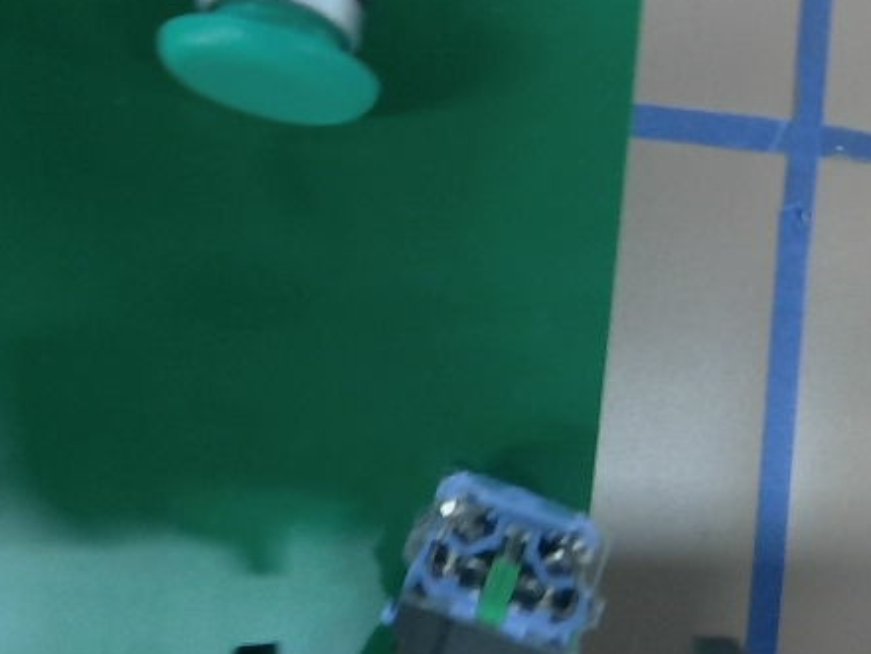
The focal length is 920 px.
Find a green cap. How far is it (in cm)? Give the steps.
Position in the image: (267, 58)
Opposite edges: (166, 23), (377, 94)
Apparent size = √((377 − 166)² + (94 − 23)²) = 223 px
True size ≈ 3.8 cm
Distance = focal length × true size / apparent size = 920 × 3.8 / 223 = 15.7 cm
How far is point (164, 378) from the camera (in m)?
0.179
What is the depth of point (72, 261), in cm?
17.6
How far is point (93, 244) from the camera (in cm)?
17.7
